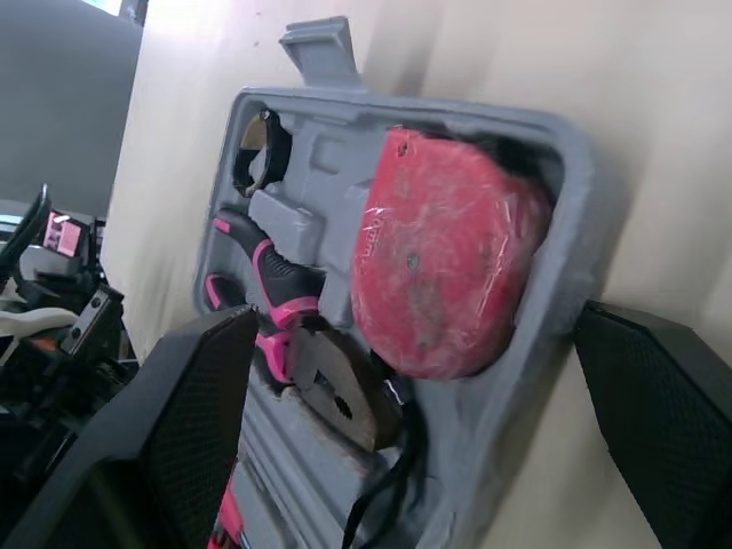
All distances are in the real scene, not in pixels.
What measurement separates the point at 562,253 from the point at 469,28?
91 mm

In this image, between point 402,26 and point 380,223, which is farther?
point 402,26

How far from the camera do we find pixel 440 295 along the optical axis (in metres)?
0.096

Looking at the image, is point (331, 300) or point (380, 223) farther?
point (331, 300)

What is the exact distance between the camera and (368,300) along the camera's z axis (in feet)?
0.385

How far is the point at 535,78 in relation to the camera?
0.376 ft

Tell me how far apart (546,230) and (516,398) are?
3.4 cm

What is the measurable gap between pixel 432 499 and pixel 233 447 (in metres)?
0.057

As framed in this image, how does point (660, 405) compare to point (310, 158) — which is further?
point (310, 158)

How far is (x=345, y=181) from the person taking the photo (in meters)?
0.150

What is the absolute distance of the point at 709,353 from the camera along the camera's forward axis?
0.068m

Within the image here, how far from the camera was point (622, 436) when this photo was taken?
0.078 metres

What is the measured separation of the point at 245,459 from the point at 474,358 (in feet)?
0.424

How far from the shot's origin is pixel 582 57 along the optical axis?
10.4 cm

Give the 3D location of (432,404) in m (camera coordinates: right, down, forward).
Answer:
(0.018, 0.033, 0.117)

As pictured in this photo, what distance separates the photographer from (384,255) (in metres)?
0.113

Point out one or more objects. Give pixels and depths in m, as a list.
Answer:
- tape measure [440,252]: 0.097 m

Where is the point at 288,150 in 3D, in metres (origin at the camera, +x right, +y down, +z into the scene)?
(-0.031, -0.053, 0.183)
